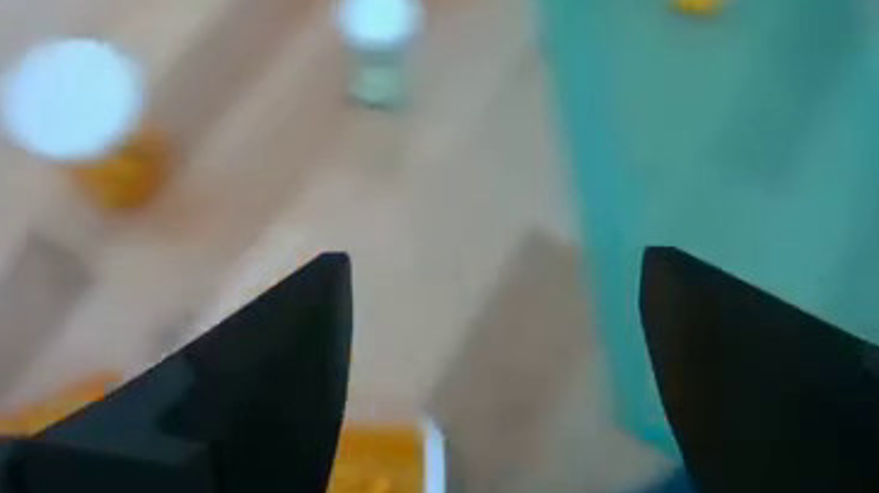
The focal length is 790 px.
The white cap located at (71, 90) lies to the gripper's left.
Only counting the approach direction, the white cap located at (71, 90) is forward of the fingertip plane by 16.3 centimeters.
